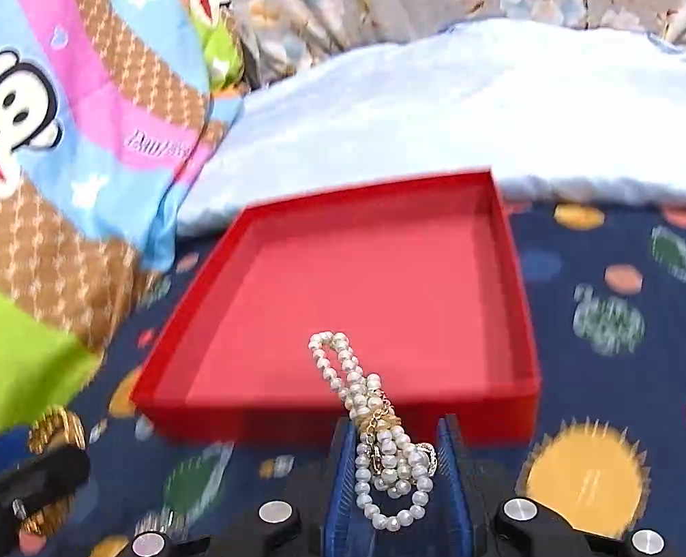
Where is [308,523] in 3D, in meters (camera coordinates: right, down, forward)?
(-0.008, 0.048, 0.073)

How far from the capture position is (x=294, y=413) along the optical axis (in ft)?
0.67

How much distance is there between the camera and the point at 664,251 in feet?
0.90

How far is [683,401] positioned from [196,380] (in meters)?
0.33

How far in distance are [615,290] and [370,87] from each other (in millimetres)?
633

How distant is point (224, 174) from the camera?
0.54 m

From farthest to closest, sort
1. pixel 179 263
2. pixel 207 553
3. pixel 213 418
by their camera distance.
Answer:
pixel 179 263
pixel 213 418
pixel 207 553

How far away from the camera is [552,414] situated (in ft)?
0.66

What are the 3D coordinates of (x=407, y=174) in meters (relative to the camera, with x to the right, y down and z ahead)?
(0.061, -0.102, 0.404)

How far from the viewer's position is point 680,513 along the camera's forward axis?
13.0cm

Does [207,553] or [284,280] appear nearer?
[207,553]

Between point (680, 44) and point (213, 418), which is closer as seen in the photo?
point (213, 418)

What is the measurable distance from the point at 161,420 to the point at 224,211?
0.909 feet

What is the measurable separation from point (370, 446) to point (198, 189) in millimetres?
484

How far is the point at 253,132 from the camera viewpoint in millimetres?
672

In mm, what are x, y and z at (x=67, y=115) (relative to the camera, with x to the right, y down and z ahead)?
(-405, -246, 488)

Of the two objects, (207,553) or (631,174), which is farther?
(631,174)

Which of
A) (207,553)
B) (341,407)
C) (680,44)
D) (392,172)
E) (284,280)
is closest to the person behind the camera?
(207,553)

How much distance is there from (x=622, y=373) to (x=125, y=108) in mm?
733

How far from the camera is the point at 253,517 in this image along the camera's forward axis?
7.3 centimetres

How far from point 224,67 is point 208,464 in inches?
35.88

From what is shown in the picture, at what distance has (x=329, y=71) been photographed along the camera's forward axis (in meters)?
0.93

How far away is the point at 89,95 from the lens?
1.766ft
